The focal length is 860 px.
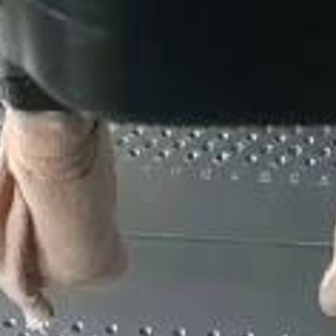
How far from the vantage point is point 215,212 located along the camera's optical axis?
0.567m

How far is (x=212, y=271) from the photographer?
53.4cm

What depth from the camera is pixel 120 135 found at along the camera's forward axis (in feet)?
2.020

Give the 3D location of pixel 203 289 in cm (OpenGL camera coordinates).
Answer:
(2.2, -7.4, -52.7)

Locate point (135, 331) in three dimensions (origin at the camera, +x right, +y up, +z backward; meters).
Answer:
(-0.019, -0.097, -0.508)

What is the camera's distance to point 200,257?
542mm

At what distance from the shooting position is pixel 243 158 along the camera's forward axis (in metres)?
0.600

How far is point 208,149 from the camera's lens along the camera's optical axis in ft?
1.986

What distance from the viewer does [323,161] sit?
596mm

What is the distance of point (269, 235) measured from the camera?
1.816ft

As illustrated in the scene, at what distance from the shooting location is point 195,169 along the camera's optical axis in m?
0.592
